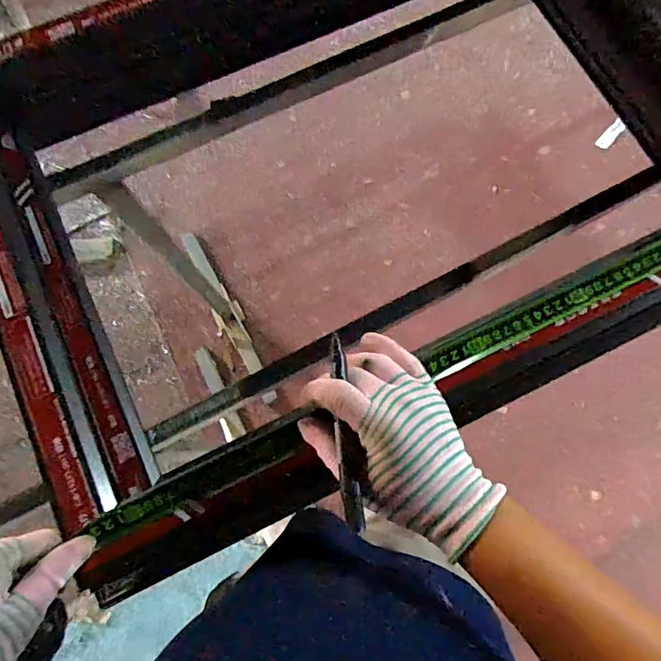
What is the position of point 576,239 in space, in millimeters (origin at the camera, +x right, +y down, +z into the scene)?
(808, -299, 1617)

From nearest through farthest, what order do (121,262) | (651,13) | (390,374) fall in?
(390,374) < (651,13) < (121,262)

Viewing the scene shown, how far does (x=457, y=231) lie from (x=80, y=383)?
136.4 cm

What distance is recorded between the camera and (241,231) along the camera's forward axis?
1.58m

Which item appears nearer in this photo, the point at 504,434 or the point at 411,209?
the point at 504,434

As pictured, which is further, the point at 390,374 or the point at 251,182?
the point at 251,182

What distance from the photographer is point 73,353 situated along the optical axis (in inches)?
18.01

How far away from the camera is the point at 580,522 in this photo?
137.8 centimetres

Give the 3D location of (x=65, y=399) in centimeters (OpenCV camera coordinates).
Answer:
(-21.2, 5.5, 39.4)

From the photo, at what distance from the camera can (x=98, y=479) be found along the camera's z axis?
389 millimetres

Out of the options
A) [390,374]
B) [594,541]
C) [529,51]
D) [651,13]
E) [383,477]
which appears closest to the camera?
[383,477]

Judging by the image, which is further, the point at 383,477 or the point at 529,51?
the point at 529,51

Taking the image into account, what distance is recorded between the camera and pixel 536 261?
160.0cm

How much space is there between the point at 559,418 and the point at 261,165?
120.9 cm

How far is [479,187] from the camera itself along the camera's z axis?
1.62m

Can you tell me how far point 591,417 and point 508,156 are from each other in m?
0.88

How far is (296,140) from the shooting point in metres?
1.66

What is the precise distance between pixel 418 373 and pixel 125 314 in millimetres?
1274

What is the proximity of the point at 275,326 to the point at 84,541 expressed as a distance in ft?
3.81

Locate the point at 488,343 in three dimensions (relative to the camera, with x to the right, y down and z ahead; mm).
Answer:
(132, 11, 409)

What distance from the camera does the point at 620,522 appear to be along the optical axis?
1380 millimetres

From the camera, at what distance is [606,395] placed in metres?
1.42

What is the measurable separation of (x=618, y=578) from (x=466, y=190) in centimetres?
122.1
